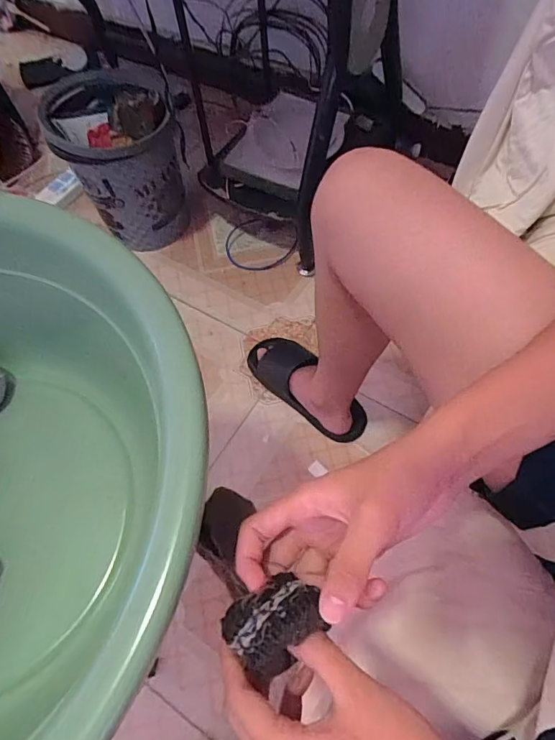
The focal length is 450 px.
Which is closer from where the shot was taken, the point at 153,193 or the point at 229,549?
the point at 229,549

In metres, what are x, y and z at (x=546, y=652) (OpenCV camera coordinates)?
(0.232, 0.244, 0.388)

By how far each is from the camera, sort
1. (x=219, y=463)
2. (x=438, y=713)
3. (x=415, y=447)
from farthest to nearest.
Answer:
(x=219, y=463) → (x=438, y=713) → (x=415, y=447)

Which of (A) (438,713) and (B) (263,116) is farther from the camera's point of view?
(B) (263,116)

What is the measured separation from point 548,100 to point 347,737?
71.1 centimetres

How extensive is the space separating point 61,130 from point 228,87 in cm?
75.7

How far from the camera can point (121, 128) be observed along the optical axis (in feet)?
3.324

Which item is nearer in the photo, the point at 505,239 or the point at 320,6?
the point at 505,239

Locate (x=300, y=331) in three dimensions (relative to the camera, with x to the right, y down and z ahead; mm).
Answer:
(51, -87, 1021)

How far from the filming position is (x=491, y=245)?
1.279 feet

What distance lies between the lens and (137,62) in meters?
1.913

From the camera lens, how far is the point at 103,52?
195.7 cm

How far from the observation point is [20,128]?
4.670ft

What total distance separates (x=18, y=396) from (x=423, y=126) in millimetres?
1230

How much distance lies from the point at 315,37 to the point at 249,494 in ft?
4.175

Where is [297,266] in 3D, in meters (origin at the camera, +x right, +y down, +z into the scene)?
(0.052, -0.260, 1.135)

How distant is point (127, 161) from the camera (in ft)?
3.118

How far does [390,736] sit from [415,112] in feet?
4.453

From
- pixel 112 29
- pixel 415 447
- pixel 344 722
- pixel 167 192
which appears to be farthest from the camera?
pixel 112 29

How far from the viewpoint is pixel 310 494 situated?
0.279 m

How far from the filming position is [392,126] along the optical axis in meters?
1.224

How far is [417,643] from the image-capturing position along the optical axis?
402 millimetres

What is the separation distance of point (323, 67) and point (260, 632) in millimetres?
1542
